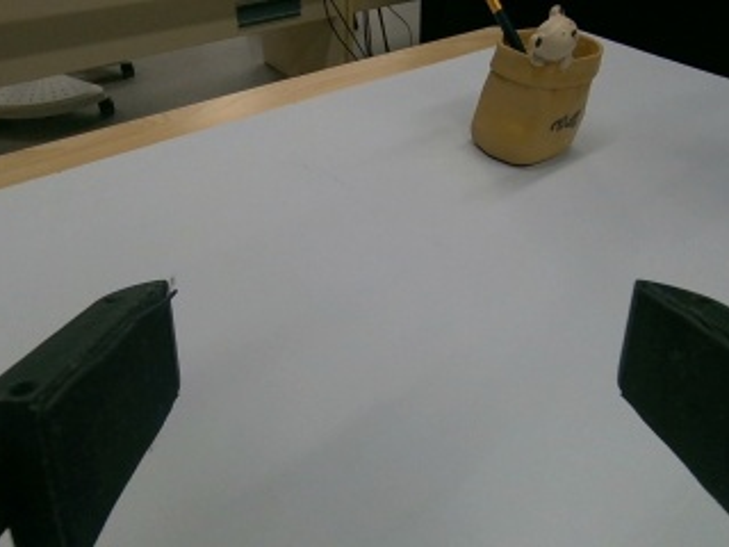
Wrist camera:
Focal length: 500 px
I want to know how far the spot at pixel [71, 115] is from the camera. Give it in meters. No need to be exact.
Roughly 1.71 meters.
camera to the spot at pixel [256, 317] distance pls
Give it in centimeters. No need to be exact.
Depth: 26 centimeters.
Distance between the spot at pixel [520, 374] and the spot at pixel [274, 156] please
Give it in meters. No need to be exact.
Roughly 0.24 meters in a straight line.
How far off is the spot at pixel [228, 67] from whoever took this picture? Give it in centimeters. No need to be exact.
It's 204 centimeters away.
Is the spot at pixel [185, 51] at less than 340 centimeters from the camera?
Yes.
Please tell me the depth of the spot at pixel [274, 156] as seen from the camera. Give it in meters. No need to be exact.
About 0.38 meters from the camera.
